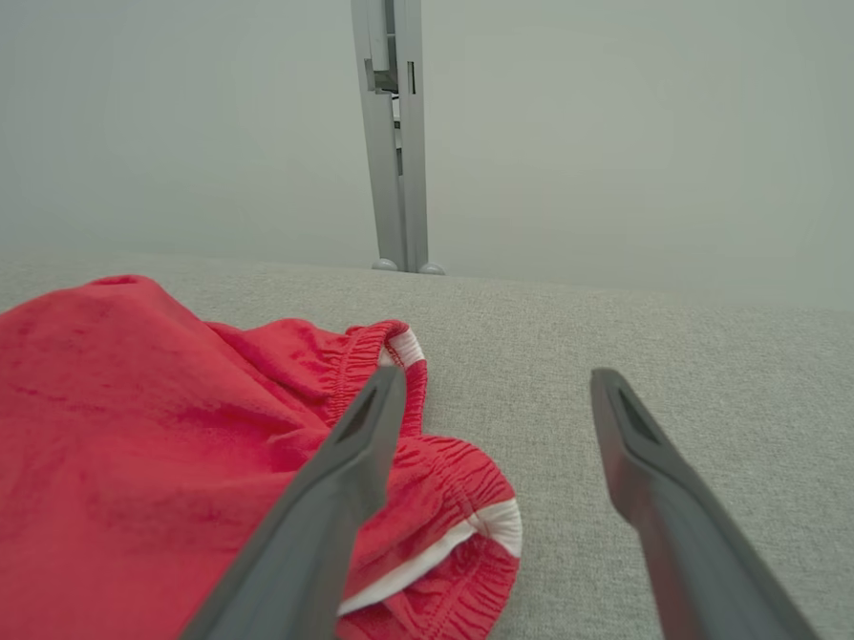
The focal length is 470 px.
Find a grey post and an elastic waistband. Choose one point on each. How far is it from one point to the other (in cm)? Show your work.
Grey post: at (385, 136), depth ≈ 60.7 cm
Elastic waistband: at (461, 535), depth ≈ 15.3 cm
Gap in the image plane ≈ 34.9 cm
Depth gap = 60.7 − 15.3 = 45.4 cm
Straight-line distance = √(gap in the image plane² + depth gap²) = √(34.9² + 45.4²) = 57.3 cm
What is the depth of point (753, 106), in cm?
54.9
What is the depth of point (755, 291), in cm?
66.4
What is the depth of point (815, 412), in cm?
26.5
